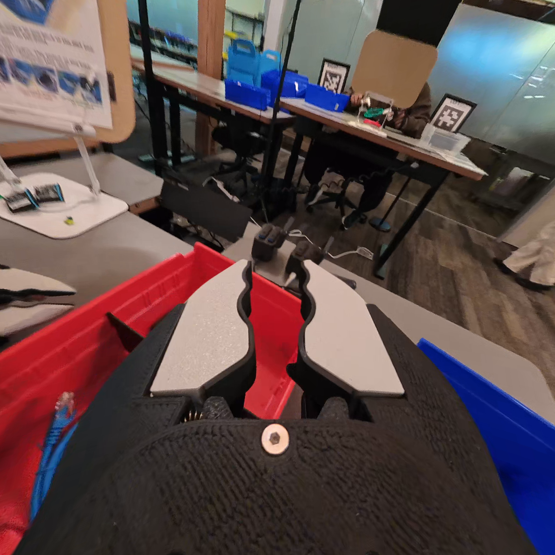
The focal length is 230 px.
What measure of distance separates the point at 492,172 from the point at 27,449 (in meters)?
4.371

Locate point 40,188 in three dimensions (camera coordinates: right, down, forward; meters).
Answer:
(-0.473, -0.179, 0.465)

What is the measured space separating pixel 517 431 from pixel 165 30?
5323mm

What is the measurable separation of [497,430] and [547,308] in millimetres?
2873

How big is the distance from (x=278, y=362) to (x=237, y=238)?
1.047 ft

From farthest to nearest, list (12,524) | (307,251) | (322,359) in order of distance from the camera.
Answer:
1. (307,251)
2. (12,524)
3. (322,359)

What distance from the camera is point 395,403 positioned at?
61 millimetres

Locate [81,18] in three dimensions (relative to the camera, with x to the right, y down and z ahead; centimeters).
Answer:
(-28.1, -37.2, 33.4)

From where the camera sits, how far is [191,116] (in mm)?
3476

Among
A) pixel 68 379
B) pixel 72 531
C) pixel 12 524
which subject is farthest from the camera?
pixel 68 379

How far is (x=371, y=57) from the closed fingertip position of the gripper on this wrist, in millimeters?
1504

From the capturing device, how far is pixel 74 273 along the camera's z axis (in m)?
0.373

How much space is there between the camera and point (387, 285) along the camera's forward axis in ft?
5.879

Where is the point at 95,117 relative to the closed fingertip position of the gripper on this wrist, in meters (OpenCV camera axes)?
(-0.301, -0.257, 0.241)

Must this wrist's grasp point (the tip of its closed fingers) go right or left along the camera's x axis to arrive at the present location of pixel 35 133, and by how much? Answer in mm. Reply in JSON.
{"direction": "left", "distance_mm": 596}

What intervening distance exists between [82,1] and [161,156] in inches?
82.13

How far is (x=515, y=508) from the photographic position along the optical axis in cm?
28.7

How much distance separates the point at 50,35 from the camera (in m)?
0.334

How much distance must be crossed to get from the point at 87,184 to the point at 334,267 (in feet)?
2.032

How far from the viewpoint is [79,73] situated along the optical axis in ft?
1.179

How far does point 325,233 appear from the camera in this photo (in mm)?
2143

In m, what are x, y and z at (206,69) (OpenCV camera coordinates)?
(-0.691, -2.032, 2.275)

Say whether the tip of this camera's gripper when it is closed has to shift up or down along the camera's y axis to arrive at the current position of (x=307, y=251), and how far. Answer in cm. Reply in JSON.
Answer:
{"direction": "up", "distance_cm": 4.7}

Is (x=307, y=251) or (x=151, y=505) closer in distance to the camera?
(x=151, y=505)

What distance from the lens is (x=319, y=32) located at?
2805 mm

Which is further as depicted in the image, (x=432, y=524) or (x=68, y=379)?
(x=68, y=379)

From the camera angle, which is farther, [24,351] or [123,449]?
[24,351]
